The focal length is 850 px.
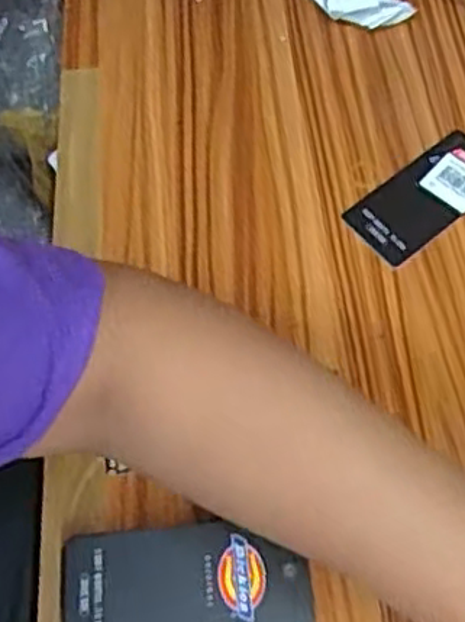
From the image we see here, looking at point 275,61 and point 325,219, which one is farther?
point 275,61

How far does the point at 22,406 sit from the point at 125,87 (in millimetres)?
344

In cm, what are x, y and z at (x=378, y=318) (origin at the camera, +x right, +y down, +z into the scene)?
(8.6, 0.3, 49.2)

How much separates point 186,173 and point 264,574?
26.3 centimetres

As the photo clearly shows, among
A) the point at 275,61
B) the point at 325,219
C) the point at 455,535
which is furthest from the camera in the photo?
the point at 275,61

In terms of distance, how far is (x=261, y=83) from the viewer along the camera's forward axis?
0.566 m

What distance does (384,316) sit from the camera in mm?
492

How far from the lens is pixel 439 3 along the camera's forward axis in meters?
0.591

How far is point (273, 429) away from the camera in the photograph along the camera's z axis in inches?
11.30

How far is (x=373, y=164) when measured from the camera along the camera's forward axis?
0.543 m

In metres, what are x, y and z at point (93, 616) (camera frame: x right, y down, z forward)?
(-0.060, 0.131, 0.387)

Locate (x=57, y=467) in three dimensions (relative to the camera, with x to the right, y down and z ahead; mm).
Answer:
(-87, 77, 440)

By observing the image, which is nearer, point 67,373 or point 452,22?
point 67,373

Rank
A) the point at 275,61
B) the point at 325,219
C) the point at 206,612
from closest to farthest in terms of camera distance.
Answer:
the point at 206,612 → the point at 325,219 → the point at 275,61

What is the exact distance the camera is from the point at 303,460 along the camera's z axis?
0.286 m

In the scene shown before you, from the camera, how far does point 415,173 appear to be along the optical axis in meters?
0.536

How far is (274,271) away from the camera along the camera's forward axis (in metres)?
0.511

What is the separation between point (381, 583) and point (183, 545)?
137mm

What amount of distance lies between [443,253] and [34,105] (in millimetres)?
305

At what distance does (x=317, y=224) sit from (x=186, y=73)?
0.457 ft

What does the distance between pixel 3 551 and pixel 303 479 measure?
31.6 cm

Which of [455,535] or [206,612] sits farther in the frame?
[206,612]

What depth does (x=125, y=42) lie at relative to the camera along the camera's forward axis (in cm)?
57.8
